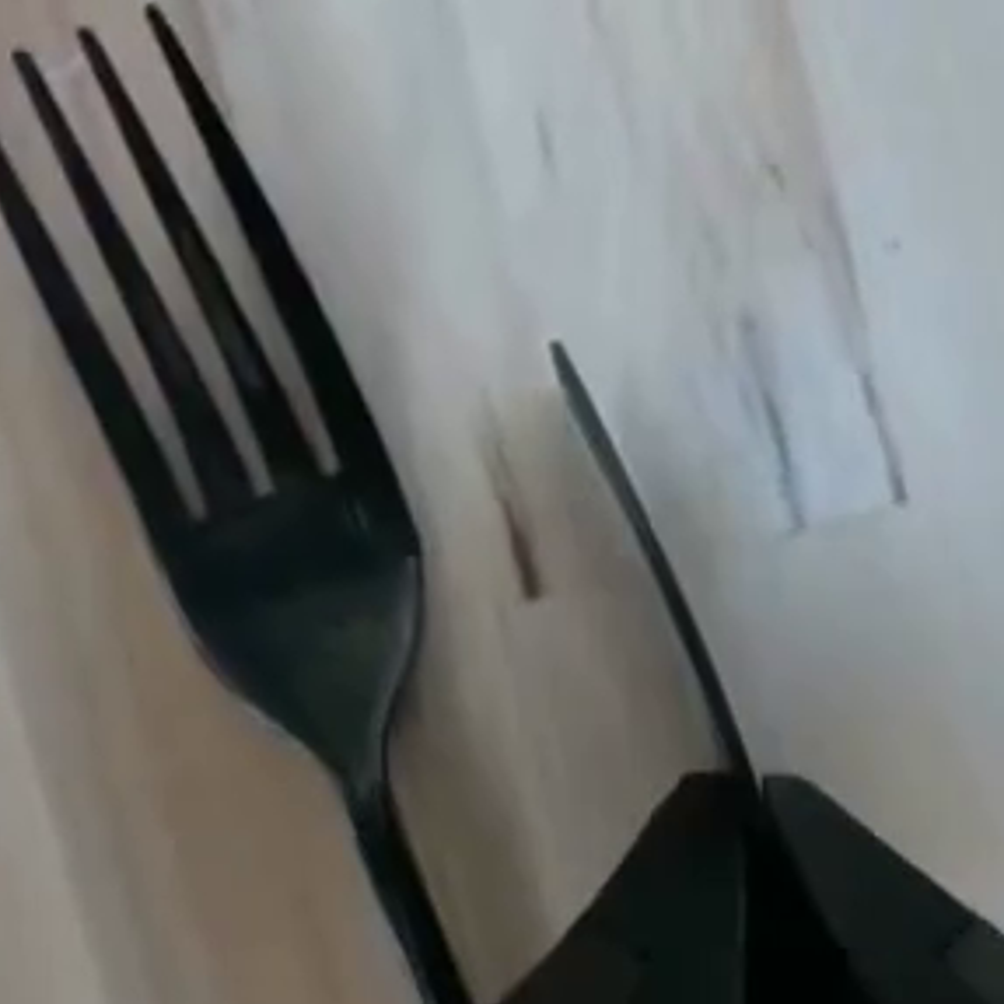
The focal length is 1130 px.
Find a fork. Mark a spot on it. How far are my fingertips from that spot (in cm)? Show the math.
Where the fingertips would meet: at (744, 823), depth ≈ 10.9 cm
Fork: at (292, 557), depth ≈ 10.3 cm
Forward = object depth − fingertip depth = 10.3 − 10.9 = -0.6 cm
Right of the fingertips ≈ -4.2 cm
Down from the fingertips ≈ -2.5 cm
Total distance = √(forward² + right² + down²) = √((-0.6)² + (-4.2)² + (-2.5)²) = 4.9 cm
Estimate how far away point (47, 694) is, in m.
0.10
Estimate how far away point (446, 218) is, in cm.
10.3
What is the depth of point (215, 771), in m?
0.10
